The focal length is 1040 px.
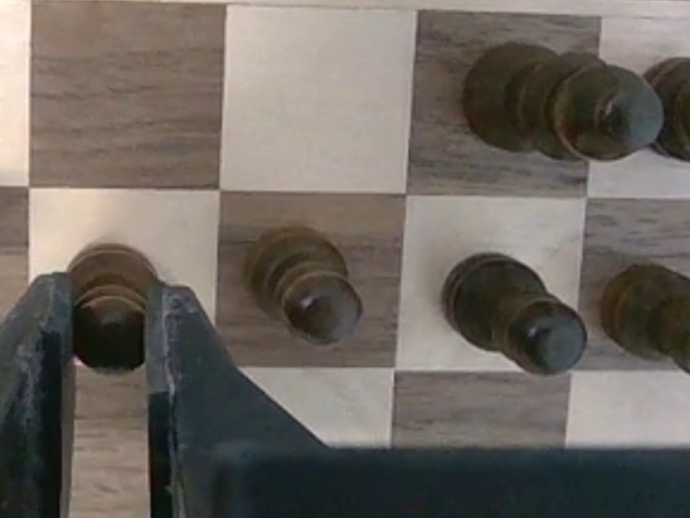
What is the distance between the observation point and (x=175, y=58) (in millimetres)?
161

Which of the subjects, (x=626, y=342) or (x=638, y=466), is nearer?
(x=638, y=466)

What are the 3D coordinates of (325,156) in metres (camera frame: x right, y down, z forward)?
(-0.004, -0.017, 0.170)

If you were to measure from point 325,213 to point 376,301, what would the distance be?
1.7 centimetres

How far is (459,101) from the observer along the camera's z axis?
0.173 metres

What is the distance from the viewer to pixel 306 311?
0.148 metres

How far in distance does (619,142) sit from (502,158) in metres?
0.041

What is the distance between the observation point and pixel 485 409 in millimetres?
186

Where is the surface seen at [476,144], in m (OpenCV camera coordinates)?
(0.021, -0.019, 0.176)

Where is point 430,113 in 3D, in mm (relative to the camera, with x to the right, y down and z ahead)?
(13, -24, 173)

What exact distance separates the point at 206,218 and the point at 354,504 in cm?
13.6

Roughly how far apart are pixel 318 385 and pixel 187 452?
0.092 m

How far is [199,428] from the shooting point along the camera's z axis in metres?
0.092

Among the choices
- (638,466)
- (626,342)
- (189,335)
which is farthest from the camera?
(626,342)

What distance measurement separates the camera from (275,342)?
175mm

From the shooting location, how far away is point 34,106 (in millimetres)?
157

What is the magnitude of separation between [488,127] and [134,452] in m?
0.079

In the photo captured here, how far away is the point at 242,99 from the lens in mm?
165

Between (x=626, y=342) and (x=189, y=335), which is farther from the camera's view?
(x=626, y=342)

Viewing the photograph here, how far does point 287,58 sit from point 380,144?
21mm

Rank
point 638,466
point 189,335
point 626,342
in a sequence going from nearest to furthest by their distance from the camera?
point 638,466 → point 189,335 → point 626,342

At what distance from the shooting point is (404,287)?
17.8 cm
